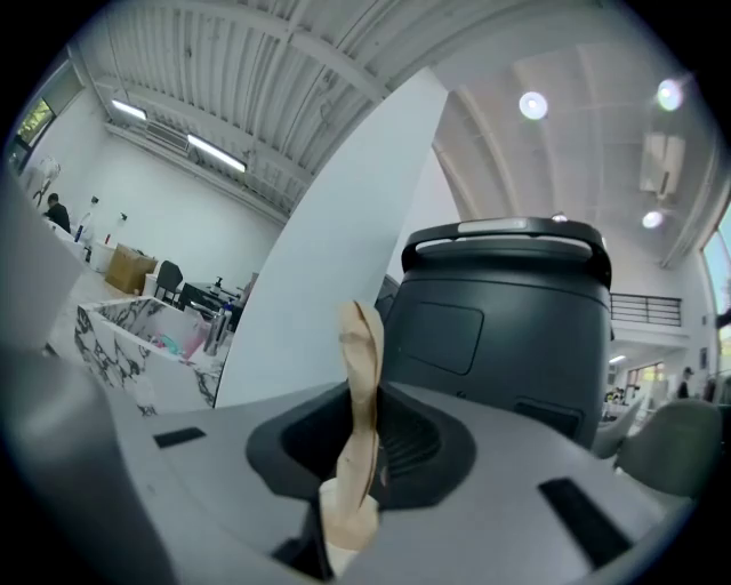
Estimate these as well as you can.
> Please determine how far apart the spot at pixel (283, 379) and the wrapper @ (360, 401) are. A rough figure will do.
Close to 25 cm.
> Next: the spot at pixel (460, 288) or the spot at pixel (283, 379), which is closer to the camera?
The spot at pixel (283, 379), I think.
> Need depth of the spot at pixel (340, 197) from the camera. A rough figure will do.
33 cm from the camera.
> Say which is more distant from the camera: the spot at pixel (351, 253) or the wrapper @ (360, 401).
The spot at pixel (351, 253), by depth.
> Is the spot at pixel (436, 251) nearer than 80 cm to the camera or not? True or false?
True.
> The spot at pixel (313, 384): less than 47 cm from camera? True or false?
True.
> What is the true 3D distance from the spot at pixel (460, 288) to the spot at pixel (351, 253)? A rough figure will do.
24 cm or so.
